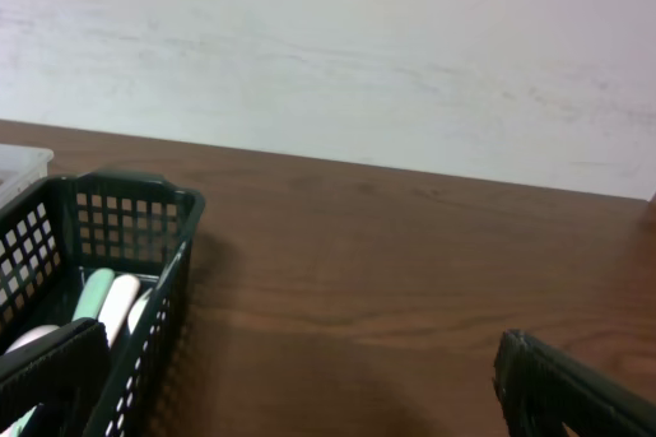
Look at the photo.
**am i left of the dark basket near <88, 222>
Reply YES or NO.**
NO

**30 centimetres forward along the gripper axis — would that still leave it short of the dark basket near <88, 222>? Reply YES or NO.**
NO

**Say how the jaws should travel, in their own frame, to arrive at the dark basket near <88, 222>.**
17.1 centimetres left / 7.9 centimetres down / 22.4 centimetres forward

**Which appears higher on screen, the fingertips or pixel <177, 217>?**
pixel <177, 217>

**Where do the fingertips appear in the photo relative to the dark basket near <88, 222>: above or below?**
below

